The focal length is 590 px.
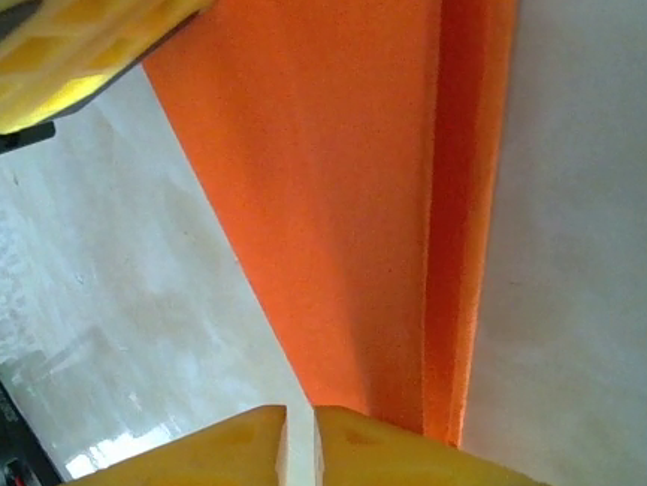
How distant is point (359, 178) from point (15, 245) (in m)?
0.232

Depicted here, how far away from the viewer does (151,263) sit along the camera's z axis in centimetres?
15.1

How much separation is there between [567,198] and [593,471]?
0.113 ft

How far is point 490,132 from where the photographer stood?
0.068m

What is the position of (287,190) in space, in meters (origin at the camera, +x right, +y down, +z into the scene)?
(-0.006, -0.008, 0.091)

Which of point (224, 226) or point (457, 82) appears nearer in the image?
point (457, 82)

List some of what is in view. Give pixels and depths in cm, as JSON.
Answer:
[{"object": "layered paper", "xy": [359, 147], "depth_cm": 7.9}]

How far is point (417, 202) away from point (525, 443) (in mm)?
35

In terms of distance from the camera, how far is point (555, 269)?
0.223ft

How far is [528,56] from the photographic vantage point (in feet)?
0.203

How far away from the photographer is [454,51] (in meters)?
0.067

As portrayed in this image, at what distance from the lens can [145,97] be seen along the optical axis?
0.126m

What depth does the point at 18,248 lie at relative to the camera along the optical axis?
25.8cm

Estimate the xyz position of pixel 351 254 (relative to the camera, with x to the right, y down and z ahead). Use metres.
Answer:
(0.004, 0.002, 0.084)

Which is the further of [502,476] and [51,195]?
[51,195]

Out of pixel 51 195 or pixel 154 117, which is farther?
pixel 51 195

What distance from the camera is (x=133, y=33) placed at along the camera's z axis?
83 millimetres
